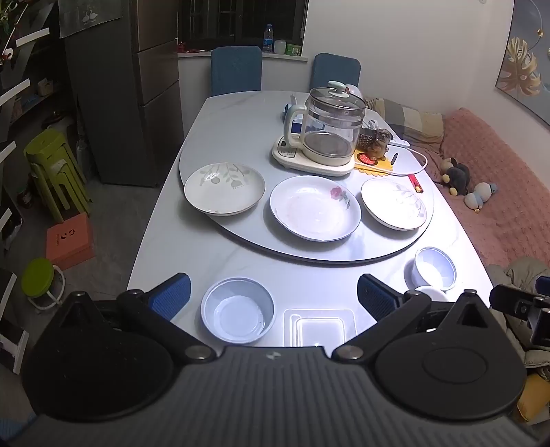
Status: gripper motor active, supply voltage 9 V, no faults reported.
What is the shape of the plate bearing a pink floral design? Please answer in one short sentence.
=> The plate is round.
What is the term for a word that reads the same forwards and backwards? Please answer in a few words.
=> A palindrome
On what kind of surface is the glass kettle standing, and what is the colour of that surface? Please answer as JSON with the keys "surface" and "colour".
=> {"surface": "table", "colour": "white"}
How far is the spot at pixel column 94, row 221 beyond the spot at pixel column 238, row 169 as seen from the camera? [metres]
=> 0.86
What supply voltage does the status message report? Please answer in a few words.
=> 9 V
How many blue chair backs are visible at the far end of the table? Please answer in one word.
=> Two
